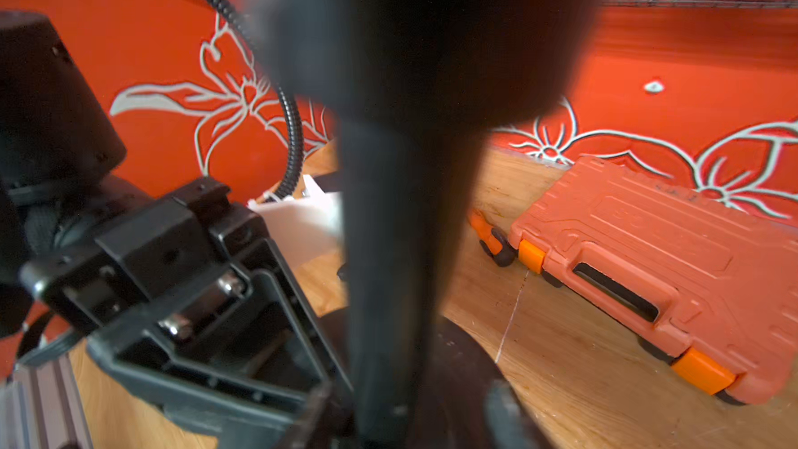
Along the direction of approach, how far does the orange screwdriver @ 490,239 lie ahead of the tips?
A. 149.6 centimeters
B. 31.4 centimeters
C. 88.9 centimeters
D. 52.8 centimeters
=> B.
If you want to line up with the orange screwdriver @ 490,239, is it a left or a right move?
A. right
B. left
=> A.
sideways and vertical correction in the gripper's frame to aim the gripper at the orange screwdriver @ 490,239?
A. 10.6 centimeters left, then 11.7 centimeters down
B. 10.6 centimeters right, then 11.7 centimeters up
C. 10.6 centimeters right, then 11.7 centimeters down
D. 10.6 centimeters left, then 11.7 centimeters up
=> C.
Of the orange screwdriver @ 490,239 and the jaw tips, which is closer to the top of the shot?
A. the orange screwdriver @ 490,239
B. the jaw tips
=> A.
